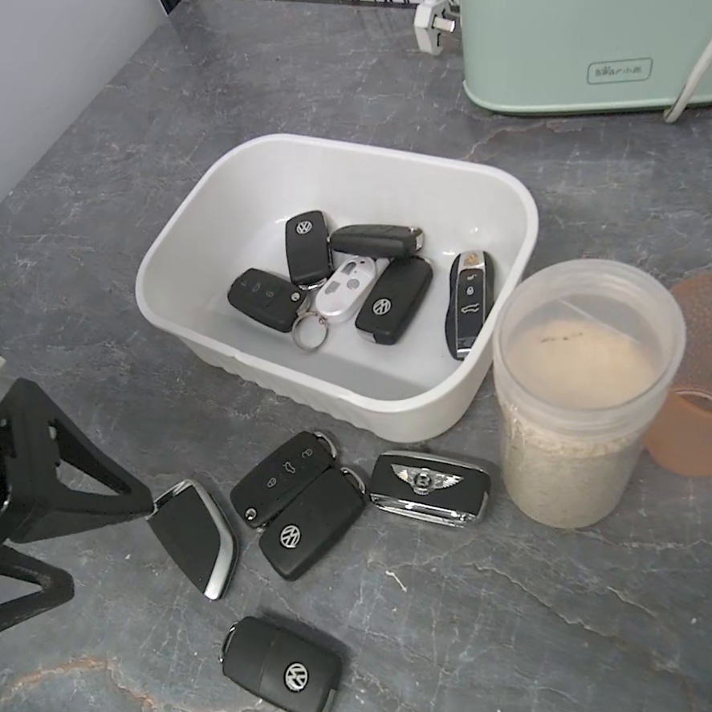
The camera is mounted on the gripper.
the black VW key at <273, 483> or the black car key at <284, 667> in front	the black car key
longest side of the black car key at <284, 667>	6.6cm
